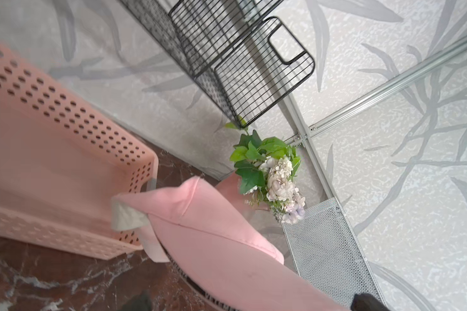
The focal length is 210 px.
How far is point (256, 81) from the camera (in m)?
0.578
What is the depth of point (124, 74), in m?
0.466
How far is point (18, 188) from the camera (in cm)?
29.8
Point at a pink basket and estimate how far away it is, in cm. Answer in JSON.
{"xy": [43, 159], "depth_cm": 34.0}
